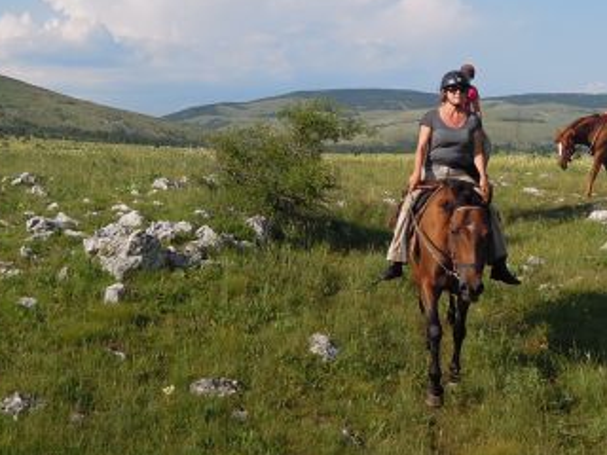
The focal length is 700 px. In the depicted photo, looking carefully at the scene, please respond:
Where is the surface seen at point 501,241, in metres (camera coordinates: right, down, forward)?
(3.20, 0.17, 12.52)

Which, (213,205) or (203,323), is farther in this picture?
(213,205)

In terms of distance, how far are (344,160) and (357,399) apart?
85.2 ft

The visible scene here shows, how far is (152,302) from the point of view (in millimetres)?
12847

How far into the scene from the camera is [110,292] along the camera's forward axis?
12.7 meters

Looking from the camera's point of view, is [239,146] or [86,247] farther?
[239,146]

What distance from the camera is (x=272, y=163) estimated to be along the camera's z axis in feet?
61.3

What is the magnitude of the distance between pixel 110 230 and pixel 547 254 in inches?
403

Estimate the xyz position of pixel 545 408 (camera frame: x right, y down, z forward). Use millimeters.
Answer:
(3327, 2497, 11195)

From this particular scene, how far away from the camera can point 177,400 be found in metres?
9.80

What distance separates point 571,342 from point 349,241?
6.50 metres

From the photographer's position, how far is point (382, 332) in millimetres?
13013

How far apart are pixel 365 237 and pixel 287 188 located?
2571 mm

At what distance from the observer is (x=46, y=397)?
9331mm

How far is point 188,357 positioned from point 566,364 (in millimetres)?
5970

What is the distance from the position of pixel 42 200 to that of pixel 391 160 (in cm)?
2197

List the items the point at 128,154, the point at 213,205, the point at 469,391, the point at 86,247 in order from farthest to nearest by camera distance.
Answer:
the point at 128,154
the point at 213,205
the point at 86,247
the point at 469,391

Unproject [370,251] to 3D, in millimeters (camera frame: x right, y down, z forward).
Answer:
(1537, 519, 17741)

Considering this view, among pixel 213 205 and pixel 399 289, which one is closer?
pixel 399 289

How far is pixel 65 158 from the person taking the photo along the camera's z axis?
31.2 metres

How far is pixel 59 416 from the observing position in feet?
29.4

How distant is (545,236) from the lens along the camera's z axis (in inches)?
774

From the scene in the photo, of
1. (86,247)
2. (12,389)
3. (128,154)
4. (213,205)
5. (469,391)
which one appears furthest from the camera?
(128,154)
